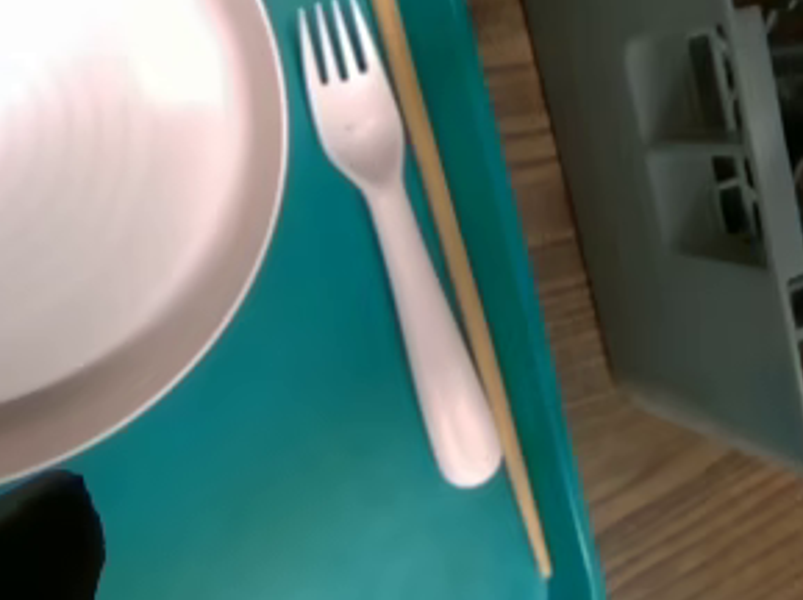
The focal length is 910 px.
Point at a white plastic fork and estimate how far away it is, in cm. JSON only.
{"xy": [357, 120], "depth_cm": 26.8}
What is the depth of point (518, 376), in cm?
29.4
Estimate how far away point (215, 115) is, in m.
0.253
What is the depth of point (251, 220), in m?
0.252
